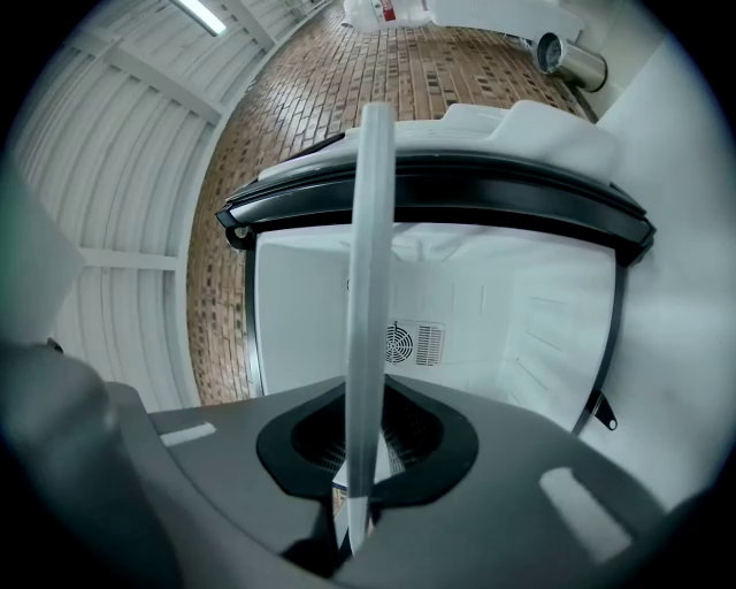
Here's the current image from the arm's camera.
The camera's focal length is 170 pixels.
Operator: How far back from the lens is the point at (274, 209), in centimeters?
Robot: 13.8 centimeters
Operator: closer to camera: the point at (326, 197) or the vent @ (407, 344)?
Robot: the point at (326, 197)
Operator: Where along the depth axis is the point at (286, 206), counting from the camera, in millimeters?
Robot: 133 millimeters
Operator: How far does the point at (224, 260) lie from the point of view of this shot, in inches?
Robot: 28.1 inches
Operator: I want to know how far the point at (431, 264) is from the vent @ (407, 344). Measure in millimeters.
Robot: 171 millimeters
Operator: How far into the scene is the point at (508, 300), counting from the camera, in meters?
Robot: 0.289 meters
